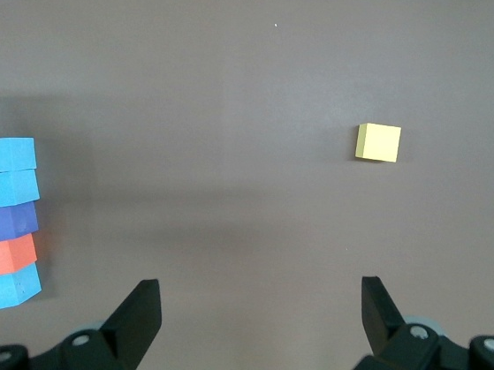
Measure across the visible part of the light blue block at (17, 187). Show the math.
Actual size ≈ 5.6 cm
Endpoints: (16, 171), (19, 203)
Apparent size = √((19 − 16)² + (203 − 171)²) = 32 px
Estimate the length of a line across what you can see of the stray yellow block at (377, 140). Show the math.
Actual size ≈ 6.0 cm
Endpoints: (375, 159), (380, 125)
Apparent size = √((380 − 375)² + (159 − 125)²) = 34 px
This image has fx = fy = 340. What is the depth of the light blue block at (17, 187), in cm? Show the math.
Depth = focal length × actual size ÷ apparent size = 340 × 5.6 ÷ 32 = 59.5 cm
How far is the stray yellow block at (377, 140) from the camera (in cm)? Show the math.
Depth = focal length × actual size ÷ apparent size = 340 × 6.0 ÷ 34 = 60.0 cm
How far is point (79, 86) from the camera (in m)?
0.639
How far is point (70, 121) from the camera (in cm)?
64.4
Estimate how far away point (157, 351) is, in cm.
68.0
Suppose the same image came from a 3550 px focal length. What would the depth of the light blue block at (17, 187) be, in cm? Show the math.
Depth = focal length × actual size ÷ apparent size = 3550 × 5.6 ÷ 32 = 621.2 cm
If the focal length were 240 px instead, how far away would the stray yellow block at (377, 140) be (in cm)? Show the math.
Depth = focal length × actual size ÷ apparent size = 240 × 6.0 ÷ 34 = 42.4 cm
